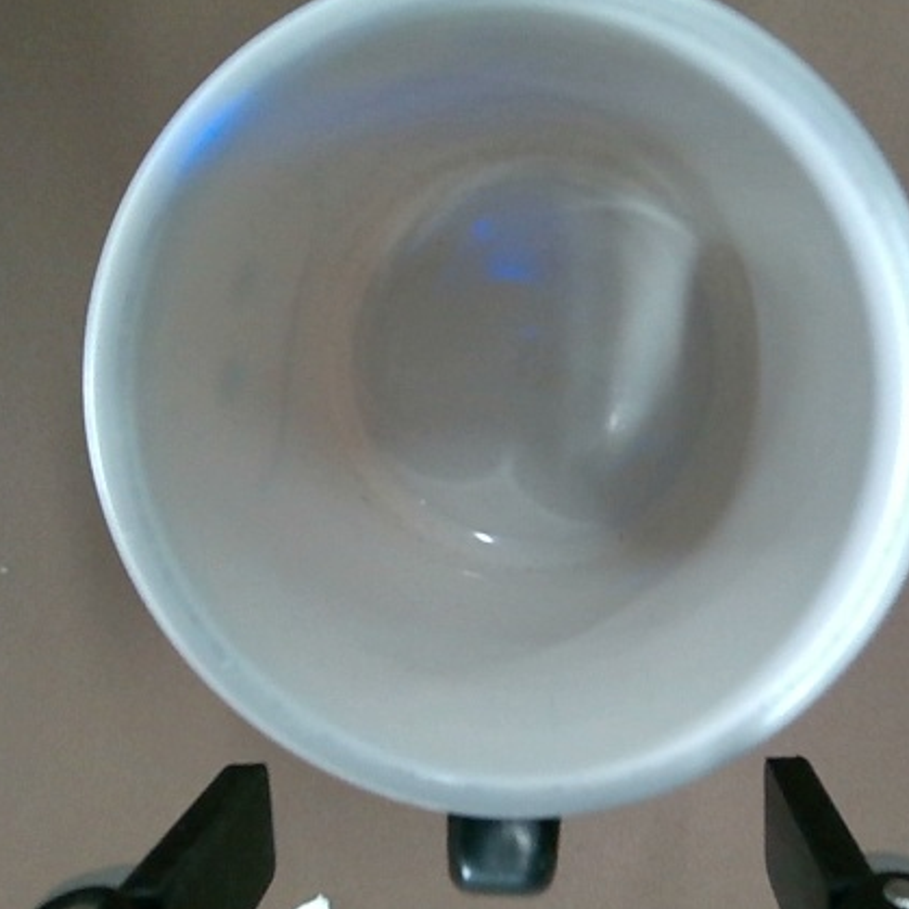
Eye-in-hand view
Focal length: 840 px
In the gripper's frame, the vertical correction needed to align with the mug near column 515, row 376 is 8 centimetres up.
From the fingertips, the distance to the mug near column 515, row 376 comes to 8 centimetres.
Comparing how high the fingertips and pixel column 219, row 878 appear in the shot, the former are higher.
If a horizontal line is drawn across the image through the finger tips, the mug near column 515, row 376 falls above it.
